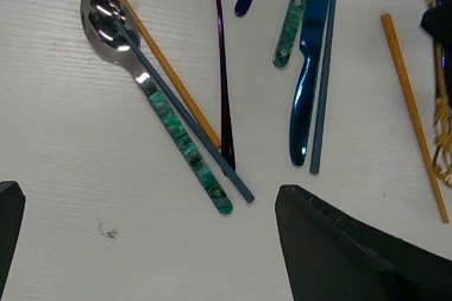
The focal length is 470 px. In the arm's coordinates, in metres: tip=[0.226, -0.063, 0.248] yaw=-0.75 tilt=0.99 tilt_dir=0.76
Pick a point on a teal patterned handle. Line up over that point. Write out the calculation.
Teal patterned handle: at (108, 20)
Where the gripper would land: (136, 192)
Gap right in the image ≈ -0.023 m
Gap up in the image ≈ 0.135 m
Image right, in the arm's axes = (cos(yaw), sin(yaw)) = (cos(-0.75), sin(-0.75)) = (0.732, -0.682)
Image up, in the arm's axes = (-sin(yaw), cos(yaw)) = (0.682, 0.732)
Move = gap right · image right + gap up · image up = -0.023 · (0.732, -0.682) + 0.135 · (0.682, 0.732) = (0.075, 0.115) m
New position = tip + move = (0.226, -0.063) + (0.075, 0.115) = (0.301, 0.052) m
Length of the move = √(0.075² + 0.115²) = 0.137 m
Lined up before the move (within 0.02 m)? 0.137 ≥ 0.02, so no
